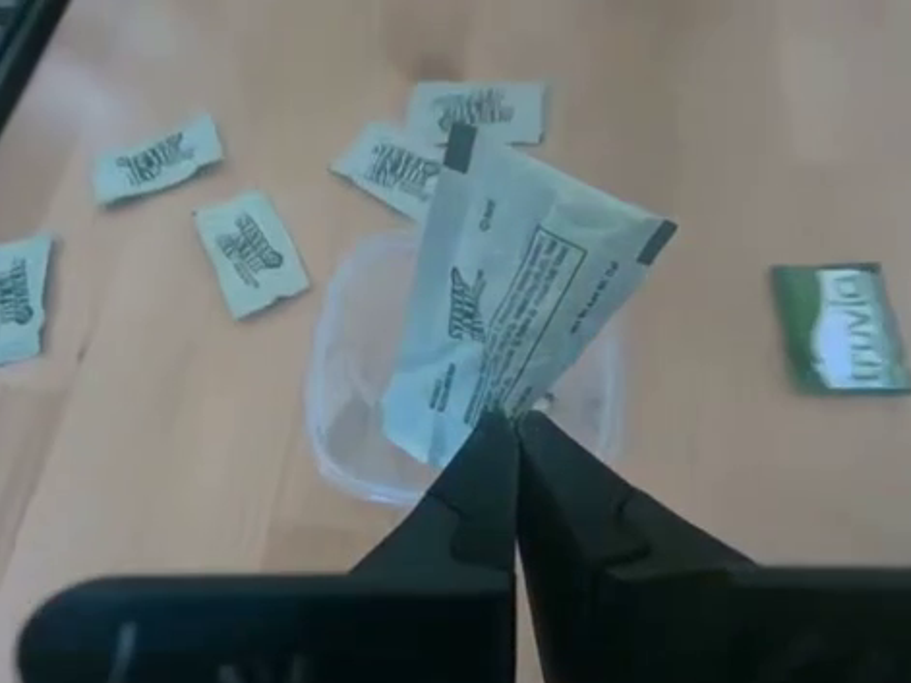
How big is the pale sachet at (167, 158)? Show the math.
Actual span ≈ 6.0 cm
Edges: (96, 187), (218, 138)
Span in pixels = √((218 - 96)² + (187 - 138)²) = 131 px
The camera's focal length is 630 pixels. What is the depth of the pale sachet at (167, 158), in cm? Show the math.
Depth = focal length × actual span / span in pixels = 630 × 6.0 / 131 = 28.9 cm
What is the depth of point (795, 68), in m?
0.275
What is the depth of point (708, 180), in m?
0.255
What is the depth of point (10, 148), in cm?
30.6
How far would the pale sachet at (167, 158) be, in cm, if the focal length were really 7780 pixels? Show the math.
Depth = focal length × actual span / span in pixels = 7780 × 6.0 / 131 = 356.3 cm
